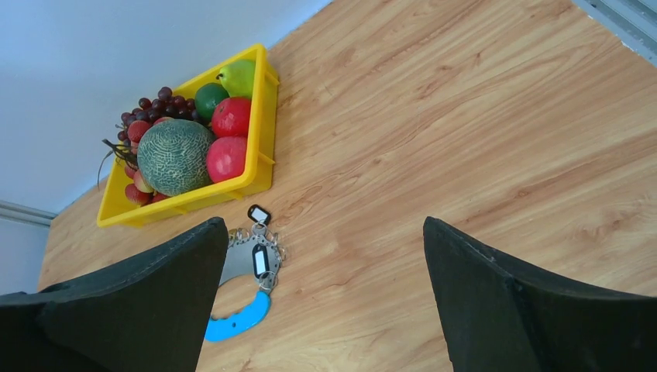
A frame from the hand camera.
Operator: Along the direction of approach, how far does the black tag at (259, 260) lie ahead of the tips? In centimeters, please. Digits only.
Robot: 12.2
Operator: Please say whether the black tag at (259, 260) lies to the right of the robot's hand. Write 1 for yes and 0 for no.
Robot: 0
